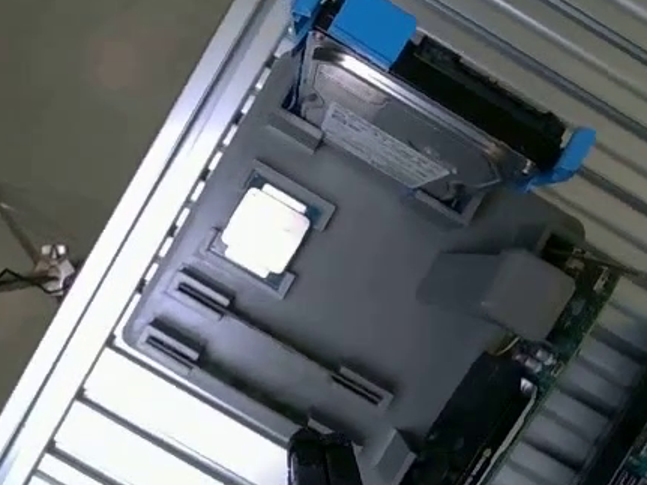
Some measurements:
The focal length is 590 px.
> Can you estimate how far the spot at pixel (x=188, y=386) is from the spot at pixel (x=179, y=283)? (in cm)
approximately 7.7 centimetres
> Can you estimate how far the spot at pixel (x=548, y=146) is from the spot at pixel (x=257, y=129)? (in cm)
approximately 18.7 centimetres
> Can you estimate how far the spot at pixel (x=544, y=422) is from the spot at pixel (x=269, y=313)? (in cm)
approximately 18.9 centimetres
